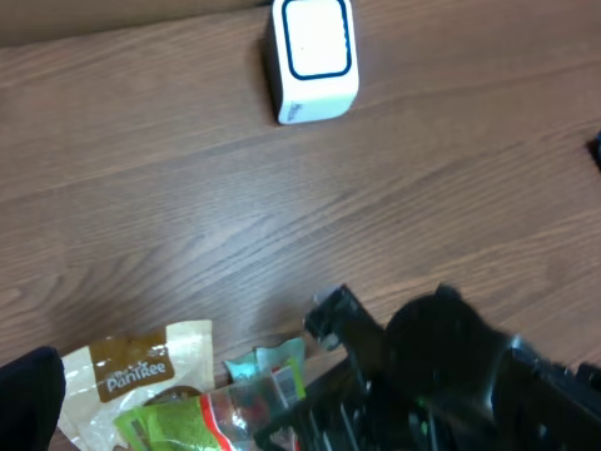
### Please estimate the fingertips' distance from the white box-shaped scanner.
40.5 centimetres

